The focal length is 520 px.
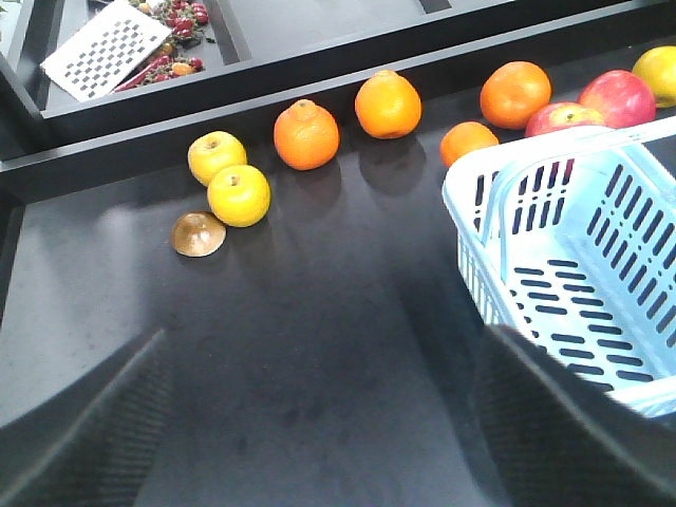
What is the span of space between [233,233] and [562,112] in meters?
0.441

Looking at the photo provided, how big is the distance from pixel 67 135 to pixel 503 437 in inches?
34.21

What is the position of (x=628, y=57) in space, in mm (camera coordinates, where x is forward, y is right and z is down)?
(832, 480, -274)

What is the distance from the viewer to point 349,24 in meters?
0.996

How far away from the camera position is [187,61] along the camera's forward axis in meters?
0.957

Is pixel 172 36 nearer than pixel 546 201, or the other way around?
pixel 546 201

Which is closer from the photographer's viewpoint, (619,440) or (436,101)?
(619,440)

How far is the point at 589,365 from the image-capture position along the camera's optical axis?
0.519 metres

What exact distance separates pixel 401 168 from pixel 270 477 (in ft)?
1.417

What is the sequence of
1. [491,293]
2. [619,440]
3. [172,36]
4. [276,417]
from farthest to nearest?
[172,36], [276,417], [491,293], [619,440]

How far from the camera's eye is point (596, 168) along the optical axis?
0.545 m

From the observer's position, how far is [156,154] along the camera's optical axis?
2.556 ft

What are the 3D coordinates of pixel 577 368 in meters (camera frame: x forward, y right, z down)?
(0.518, 0.248, 0.135)

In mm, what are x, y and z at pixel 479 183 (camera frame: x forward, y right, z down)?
(610, 179, -56)

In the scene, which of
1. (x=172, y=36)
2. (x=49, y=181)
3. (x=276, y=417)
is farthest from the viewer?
(x=172, y=36)

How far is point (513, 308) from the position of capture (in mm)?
408

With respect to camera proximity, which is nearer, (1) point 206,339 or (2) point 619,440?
(2) point 619,440

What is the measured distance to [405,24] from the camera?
0.846m

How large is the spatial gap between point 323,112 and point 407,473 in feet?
1.515

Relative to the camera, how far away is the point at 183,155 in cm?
79.2

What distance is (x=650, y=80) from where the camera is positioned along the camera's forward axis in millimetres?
706

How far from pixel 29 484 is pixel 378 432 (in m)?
0.479

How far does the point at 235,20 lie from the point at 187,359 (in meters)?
0.736
